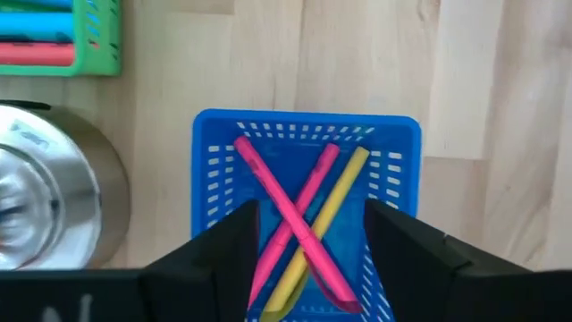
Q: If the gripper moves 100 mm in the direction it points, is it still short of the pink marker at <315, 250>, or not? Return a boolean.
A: false
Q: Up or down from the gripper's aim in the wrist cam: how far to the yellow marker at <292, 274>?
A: 79 mm down
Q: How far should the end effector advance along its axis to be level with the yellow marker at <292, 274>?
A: ~59 mm
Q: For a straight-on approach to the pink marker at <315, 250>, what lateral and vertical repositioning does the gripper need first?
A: 7 mm to the right, 60 mm down
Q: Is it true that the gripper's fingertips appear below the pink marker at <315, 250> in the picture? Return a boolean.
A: false
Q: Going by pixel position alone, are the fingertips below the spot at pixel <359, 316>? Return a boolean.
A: false
